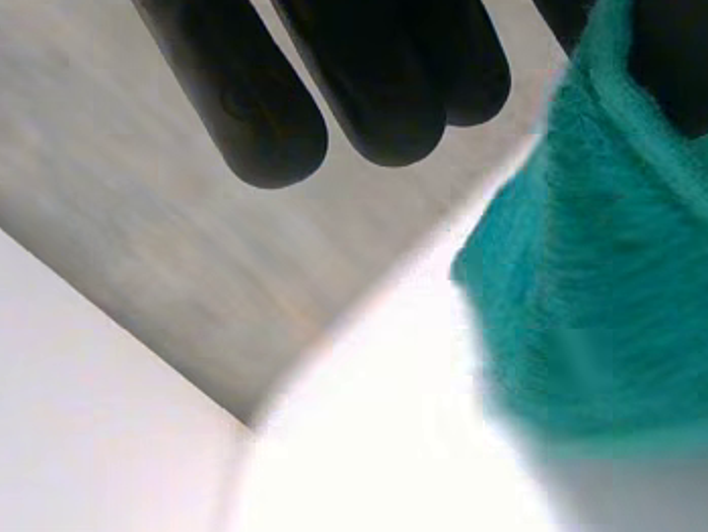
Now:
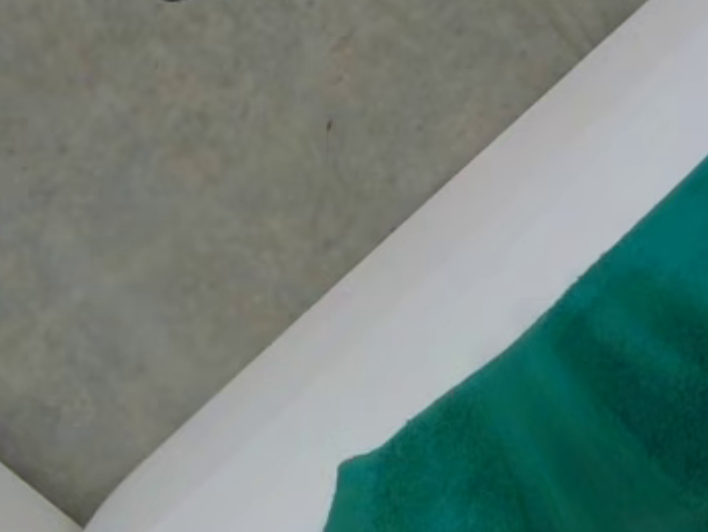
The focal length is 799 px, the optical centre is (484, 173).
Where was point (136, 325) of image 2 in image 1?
[287, 224]
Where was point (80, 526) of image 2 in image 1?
[243, 424]
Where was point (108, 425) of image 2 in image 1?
[264, 325]
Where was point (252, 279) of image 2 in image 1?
[401, 174]
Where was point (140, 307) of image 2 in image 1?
[291, 205]
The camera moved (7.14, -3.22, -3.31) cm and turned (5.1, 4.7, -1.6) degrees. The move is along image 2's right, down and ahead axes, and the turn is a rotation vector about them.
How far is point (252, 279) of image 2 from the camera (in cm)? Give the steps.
In image 1: (401, 174)
Lens distortion: small
With the camera's turn undone = (401, 174) rotated by (-5.1, -4.7, 1.6) degrees = (333, 243)
Disparity in x = 333 - 252 = 81 px
Pixels from centre = 333 - 484 = -151 px
Depth = (focal length * move right - pixels from centre * move ahead) / disparity = (799 * 7.14 - (-151) * (-3.31)) / 81 = (5704.86 - 499.81) / 81 = 5205.05 / 81 = 64.3 cm
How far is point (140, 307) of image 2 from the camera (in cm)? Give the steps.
In image 1: (291, 205)
Lens distortion: small
With the camera's turn undone = (291, 205) rotated by (-5.1, -4.7, 1.6) degrees = (216, 272)
Disparity in x = 216 - 140 = 76 px
Pixels from centre = 216 - 484 = -268 px
Depth = (focal length * move right - pixels from centre * move ahead) / disparity = (799 * 7.14 - (-268) * (-3.31)) / 76 = (5704.86 - 887.08) / 76 = 4817.78 / 76 = 63.4 cm
